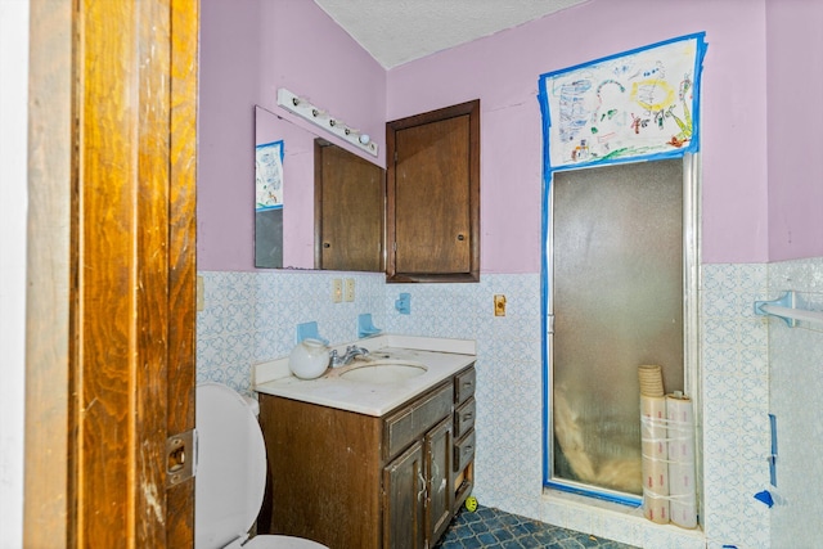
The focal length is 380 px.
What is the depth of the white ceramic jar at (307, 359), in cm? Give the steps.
Edge pixels: (288, 360), (330, 360)
True size: about 18.1 cm
Apparent size = 330 - 288 = 42 px
Distance = focal length * true size / apparent size = 380 * 18.1 / 42 = 163.8 cm
